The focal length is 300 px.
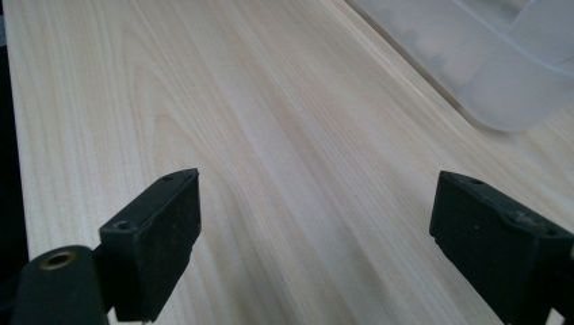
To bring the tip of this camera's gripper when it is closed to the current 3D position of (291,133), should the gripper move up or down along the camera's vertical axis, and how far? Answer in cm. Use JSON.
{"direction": "up", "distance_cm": 2.2}

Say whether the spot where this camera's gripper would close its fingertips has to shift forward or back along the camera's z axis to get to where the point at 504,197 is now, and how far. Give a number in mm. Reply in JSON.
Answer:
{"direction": "back", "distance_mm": 38}

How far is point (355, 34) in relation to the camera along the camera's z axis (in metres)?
0.207

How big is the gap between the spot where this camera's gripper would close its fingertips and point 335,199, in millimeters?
34

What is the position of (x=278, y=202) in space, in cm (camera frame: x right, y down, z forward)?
(-0.4, 1.9, 14.0)

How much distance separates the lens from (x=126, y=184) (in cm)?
14.1

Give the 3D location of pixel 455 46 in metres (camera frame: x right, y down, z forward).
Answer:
(0.089, -0.061, 0.154)

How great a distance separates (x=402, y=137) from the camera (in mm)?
163

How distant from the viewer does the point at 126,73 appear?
0.179 m

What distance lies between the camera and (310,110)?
0.557 feet

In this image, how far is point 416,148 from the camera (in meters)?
0.159

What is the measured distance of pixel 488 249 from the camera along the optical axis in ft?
0.235

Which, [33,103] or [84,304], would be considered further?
[33,103]

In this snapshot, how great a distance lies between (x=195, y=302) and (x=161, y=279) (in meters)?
0.055

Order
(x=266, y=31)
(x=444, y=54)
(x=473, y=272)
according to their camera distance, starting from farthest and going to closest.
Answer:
(x=266, y=31) > (x=444, y=54) > (x=473, y=272)

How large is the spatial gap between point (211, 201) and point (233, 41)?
0.383ft

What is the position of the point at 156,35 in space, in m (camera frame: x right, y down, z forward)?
(-0.088, -0.086, 0.199)

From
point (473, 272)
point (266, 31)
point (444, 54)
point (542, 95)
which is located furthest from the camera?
point (266, 31)

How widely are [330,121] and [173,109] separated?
8.9 centimetres

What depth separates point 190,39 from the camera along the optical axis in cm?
19.8

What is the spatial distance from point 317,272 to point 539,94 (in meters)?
0.128

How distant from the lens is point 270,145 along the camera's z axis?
15.6 centimetres

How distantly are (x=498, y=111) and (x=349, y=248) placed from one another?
107 mm

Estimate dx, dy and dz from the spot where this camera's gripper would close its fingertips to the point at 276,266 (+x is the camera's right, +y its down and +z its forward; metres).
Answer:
(-0.013, 0.037, 0.012)

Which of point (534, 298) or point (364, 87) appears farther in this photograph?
point (364, 87)

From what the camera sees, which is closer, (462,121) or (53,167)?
(53,167)

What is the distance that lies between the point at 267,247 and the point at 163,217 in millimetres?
67
